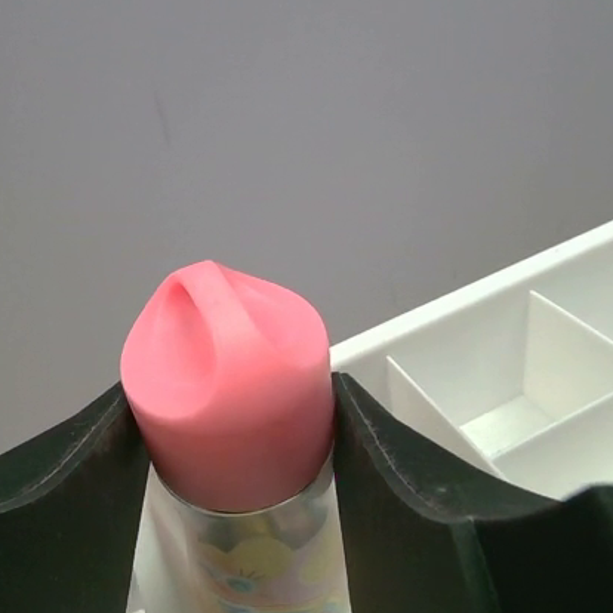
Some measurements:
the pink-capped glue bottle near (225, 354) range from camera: 10 centimetres
